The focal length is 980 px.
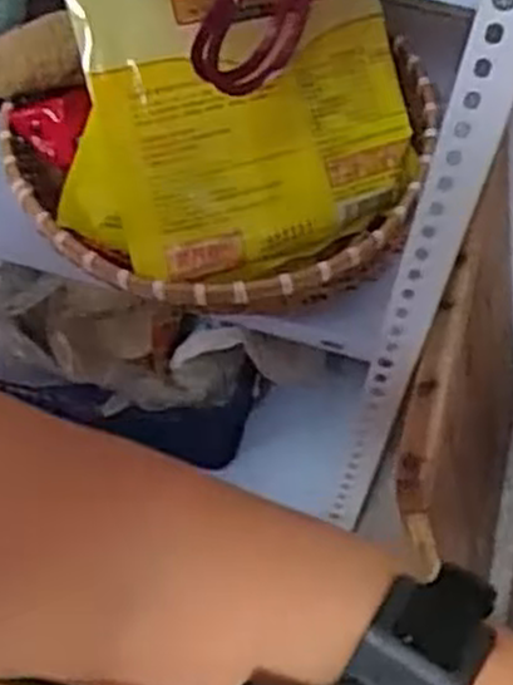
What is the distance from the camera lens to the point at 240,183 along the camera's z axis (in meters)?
0.707

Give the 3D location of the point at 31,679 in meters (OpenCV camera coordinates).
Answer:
(-0.071, 0.105, 0.326)

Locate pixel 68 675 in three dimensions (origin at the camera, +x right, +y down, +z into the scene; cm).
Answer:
(-5.8, 10.3, 32.0)

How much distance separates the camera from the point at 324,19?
744 mm

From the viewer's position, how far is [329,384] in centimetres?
104.5

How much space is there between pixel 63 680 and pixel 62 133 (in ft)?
1.728

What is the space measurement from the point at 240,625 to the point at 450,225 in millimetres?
391

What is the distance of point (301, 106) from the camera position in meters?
0.716

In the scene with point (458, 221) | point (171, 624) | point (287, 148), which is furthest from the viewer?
point (287, 148)

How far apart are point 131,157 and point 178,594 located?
0.460 m

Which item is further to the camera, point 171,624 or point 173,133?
point 173,133

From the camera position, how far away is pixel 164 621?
1.014 ft

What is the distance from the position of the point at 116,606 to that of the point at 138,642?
18 millimetres

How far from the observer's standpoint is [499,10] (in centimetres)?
49.5

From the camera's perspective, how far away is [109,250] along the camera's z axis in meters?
0.734

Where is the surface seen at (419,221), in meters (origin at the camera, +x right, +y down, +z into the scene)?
(0.109, -0.081, 0.647)

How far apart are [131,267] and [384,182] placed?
0.679ft

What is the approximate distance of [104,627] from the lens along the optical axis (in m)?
0.307

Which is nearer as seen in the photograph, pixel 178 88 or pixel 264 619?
pixel 264 619

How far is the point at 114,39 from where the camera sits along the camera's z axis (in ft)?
2.346

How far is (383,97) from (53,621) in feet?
1.805

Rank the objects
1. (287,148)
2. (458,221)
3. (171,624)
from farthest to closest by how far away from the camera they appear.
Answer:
(287,148) → (458,221) → (171,624)

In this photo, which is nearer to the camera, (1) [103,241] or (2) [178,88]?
(2) [178,88]
